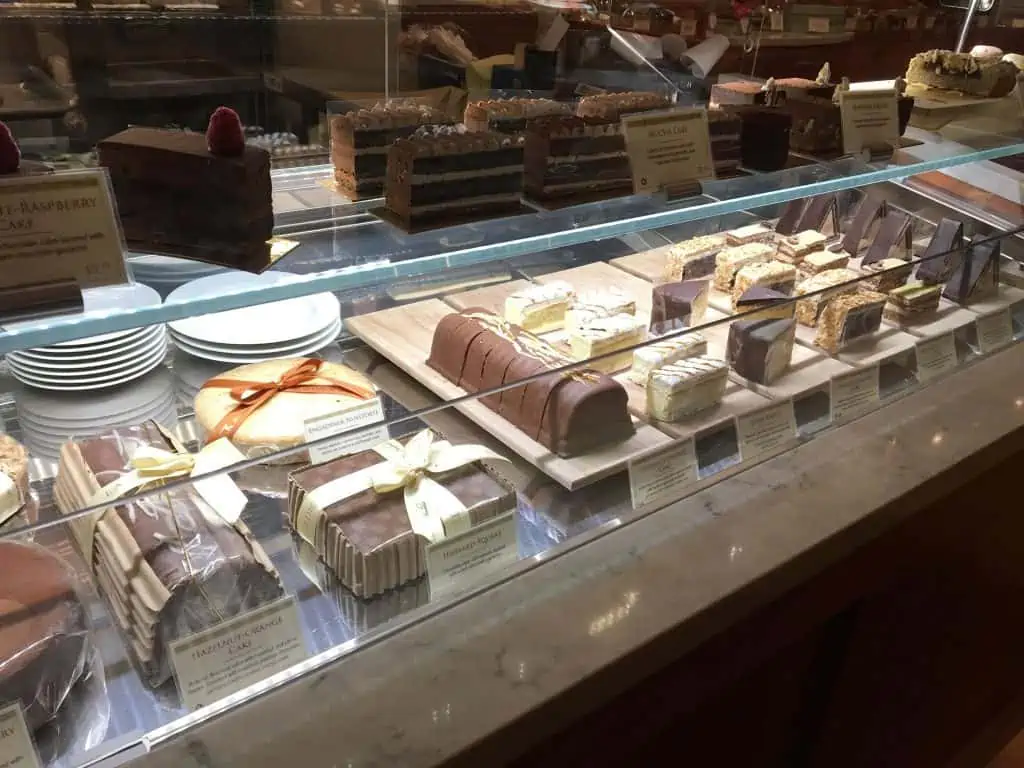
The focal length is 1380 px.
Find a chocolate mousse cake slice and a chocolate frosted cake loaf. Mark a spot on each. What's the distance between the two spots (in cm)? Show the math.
Chocolate mousse cake slice: at (194, 193), depth: about 96.2 cm
Chocolate frosted cake loaf: at (159, 551), depth: about 94.2 cm
Offset in the image plane: about 24.8 cm
Depth offset = 96.2 - 94.2 = 2.0 cm
Distance = sqrt(offset in the image plane^2 + depth offset^2) = sqrt(24.8^2 + 2.0^2) = 24.9 cm
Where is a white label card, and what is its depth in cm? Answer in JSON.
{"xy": [238, 652], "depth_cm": 89.6}
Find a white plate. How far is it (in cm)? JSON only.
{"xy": [255, 315], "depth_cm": 125.1}
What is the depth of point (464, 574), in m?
1.005
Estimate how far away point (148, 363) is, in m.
1.188
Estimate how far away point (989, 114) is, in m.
1.511
